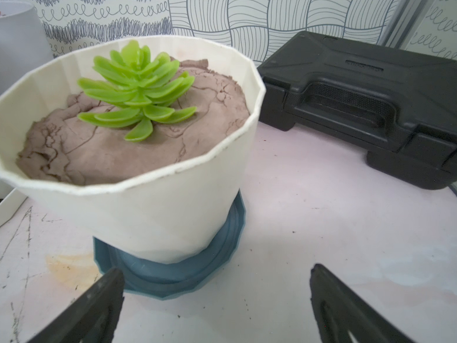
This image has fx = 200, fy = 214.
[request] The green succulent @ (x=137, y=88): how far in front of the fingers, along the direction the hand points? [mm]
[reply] About 50mm.
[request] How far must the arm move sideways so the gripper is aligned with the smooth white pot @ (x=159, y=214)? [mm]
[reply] That's 23mm left.
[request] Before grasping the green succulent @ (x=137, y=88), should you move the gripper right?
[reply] No
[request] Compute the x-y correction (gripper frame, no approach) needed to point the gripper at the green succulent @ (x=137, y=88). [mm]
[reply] Move 43mm left and 74mm up.
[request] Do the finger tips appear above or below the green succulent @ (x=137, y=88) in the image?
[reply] In the image, the finger tips are below the green succulent @ (x=137, y=88).
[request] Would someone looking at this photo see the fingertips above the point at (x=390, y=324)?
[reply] Yes.
